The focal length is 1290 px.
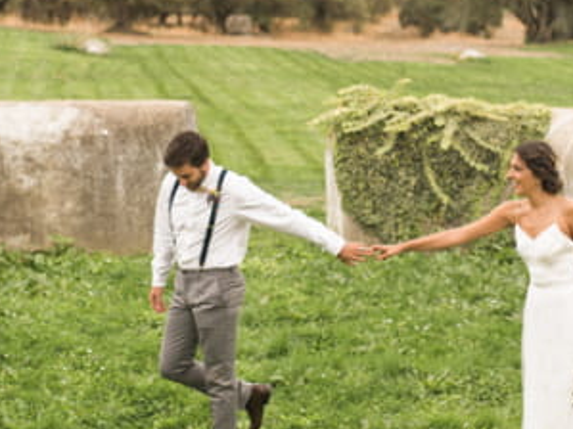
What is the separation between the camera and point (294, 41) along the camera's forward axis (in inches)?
1931

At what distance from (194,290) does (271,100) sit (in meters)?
21.2

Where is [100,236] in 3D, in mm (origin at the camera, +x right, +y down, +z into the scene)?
(-1708, 199, 11857)

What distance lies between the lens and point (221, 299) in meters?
6.52

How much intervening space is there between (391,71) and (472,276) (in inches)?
1060

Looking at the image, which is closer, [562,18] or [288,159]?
[288,159]

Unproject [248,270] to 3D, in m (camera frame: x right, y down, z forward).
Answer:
(-0.33, 0.48, 10.97)

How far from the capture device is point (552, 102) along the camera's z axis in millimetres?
31356

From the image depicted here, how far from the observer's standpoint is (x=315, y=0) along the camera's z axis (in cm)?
5435

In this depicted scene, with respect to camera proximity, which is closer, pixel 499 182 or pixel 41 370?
pixel 41 370

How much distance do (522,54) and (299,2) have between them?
11.4m

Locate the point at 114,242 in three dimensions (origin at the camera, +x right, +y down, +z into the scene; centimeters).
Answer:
(-159, 25, 1186)

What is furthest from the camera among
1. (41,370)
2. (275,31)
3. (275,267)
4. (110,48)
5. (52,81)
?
(275,31)

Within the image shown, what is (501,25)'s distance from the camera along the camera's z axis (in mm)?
56917

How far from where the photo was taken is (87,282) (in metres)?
10.5

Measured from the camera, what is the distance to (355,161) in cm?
1214

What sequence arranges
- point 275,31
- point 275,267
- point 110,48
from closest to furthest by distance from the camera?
point 275,267
point 110,48
point 275,31

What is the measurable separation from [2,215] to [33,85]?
17386 millimetres

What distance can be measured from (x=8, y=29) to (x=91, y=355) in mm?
35589

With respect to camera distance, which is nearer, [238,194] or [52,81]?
[238,194]

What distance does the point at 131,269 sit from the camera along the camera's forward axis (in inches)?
431

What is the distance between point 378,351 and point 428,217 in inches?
146

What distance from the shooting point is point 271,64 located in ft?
119
